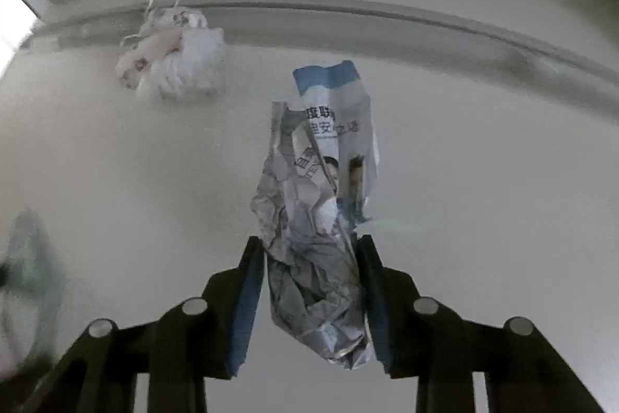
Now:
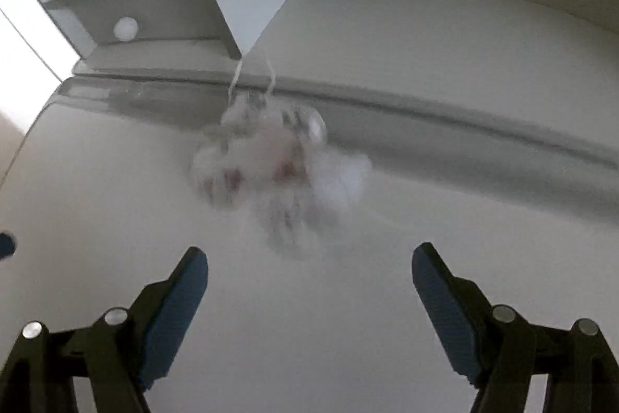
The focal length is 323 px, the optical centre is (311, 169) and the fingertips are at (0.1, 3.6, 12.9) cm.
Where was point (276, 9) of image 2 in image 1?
out of view
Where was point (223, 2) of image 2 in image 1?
out of view
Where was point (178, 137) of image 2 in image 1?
[110, 51]
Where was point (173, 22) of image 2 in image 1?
out of view
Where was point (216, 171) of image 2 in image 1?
[130, 64]
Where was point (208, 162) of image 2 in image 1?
[125, 61]
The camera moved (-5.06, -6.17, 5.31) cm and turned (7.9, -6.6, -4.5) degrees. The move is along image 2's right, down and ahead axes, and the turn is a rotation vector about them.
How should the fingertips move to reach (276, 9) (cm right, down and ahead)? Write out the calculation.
Same point in image 1: out of view, so can't triangulate
Depth ≈ 25.7 cm
Right of the camera ≈ -3.1 cm
Down from the camera ≈ -14.1 cm
From the fingertips = (right, down, depth) - fingertips = (-3.1, -14.1, 25.7) - (0.1, 3.6, 12.9) = (-3.2, -17.7, 12.8) cm
Between the fingers? no
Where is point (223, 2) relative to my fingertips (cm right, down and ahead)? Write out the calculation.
Same point in image 1: out of view, so can't triangulate
Depth ≈ 19.6 cm
Right of the camera ≈ -6.1 cm
Down from the camera ≈ -11.6 cm
From the fingertips = (right, down, depth) - fingertips = (-6.1, -11.6, 19.6) - (0.1, 3.6, 12.9) = (-6.2, -15.2, 6.7) cm
Between the fingers? no
